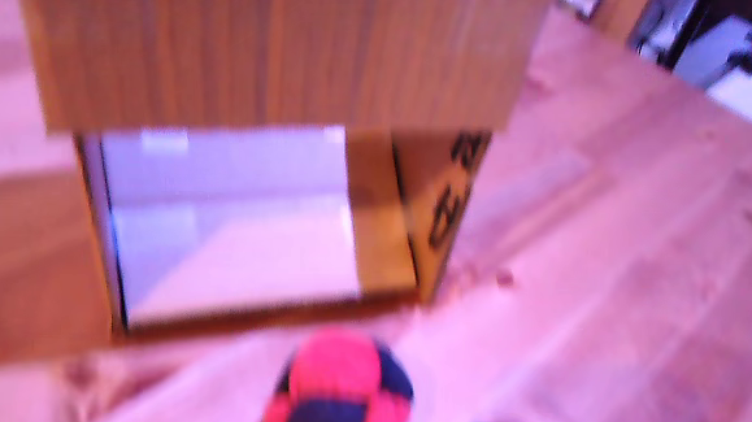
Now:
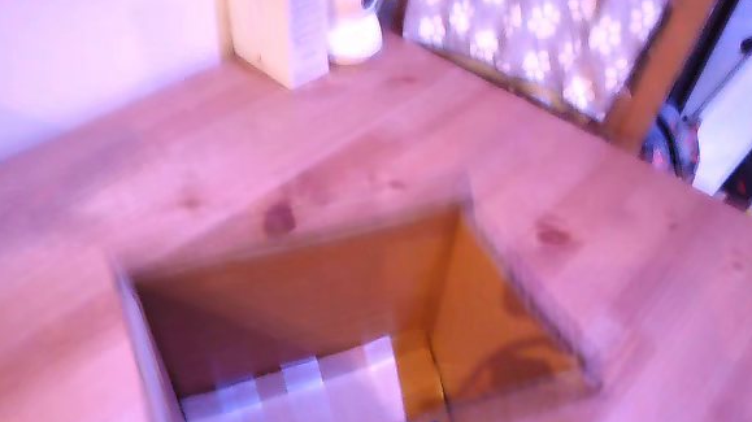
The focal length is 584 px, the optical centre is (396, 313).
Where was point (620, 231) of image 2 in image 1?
[595, 93]
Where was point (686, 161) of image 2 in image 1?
hidden
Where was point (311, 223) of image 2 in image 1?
hidden
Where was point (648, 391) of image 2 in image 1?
[607, 215]
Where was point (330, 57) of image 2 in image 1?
out of view
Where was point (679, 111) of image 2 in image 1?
hidden
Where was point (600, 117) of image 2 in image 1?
[587, 8]
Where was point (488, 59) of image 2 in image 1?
out of view
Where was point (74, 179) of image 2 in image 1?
out of view
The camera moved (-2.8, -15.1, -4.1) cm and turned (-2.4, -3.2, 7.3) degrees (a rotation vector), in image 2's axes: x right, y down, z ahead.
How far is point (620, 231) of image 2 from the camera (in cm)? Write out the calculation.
In image 1: (595, 93)
Lens distortion: small
Corrected for the turn = (595, 93) rotated by (2.4, 3.2, -7.3) degrees = (603, 33)
Shift in y = 33 − 231 = -198 px
Pixels from centre = 33 − 313 = -280 px
Depth = (focal length × move down − pixels from centre × move ahead) / shift = (584 × (-15.1) − (-280) × (-4.1)) / (-198) = (-8818.4 − 1148) / (-198) = -9966.4 / (-198) = 50.3 cm
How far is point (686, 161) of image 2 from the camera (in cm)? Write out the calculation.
In image 1: hidden, so can't triangulate
Depth ≈ 97.6 cm
